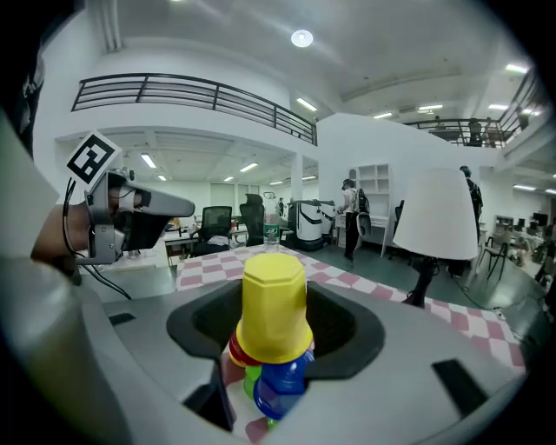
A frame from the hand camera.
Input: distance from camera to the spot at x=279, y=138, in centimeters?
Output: About 288.8 cm.
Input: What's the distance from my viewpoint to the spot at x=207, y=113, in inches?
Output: About 74.9 in.
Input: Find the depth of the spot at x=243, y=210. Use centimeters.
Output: About 169.3 cm.
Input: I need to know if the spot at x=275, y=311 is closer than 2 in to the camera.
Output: No.
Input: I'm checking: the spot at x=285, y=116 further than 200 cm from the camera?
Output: Yes.
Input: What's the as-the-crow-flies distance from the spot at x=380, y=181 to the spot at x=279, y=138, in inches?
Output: About 98.4 in.
